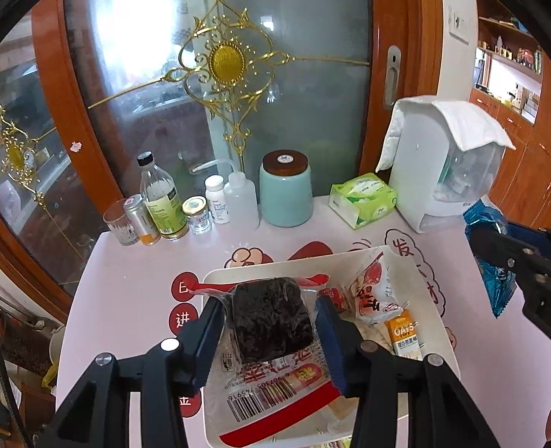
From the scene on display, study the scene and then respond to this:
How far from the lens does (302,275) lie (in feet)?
1.144

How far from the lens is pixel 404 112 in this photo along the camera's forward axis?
1.273 feet

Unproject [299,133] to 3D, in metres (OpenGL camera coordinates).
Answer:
(0.056, 0.204, -0.494)

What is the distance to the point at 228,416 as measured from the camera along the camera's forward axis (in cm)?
8.1

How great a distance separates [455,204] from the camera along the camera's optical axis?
0.382 meters

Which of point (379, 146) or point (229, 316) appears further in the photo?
point (379, 146)

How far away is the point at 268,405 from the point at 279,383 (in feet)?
0.042

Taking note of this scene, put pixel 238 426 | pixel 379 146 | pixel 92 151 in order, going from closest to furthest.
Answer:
pixel 238 426 → pixel 92 151 → pixel 379 146

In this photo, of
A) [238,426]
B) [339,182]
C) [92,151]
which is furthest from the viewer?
[339,182]

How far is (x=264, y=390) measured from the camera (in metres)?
0.092

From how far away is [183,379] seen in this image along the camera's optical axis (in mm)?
57

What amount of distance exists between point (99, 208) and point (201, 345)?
1.906 ft

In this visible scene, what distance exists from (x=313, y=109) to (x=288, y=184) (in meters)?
0.189

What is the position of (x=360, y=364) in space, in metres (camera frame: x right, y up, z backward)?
(0.030, -0.048, -0.065)

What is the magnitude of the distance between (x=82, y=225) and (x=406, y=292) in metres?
1.756

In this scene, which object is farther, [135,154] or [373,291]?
[135,154]

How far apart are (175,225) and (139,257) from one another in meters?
0.115

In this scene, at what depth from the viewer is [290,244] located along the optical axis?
46.5 cm

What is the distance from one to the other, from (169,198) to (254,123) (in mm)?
232

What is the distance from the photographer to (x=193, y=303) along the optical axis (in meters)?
0.375

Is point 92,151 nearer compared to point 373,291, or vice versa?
point 373,291

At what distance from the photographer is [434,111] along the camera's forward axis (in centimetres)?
29.7

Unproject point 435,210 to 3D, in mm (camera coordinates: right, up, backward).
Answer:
(326, 34, -394)
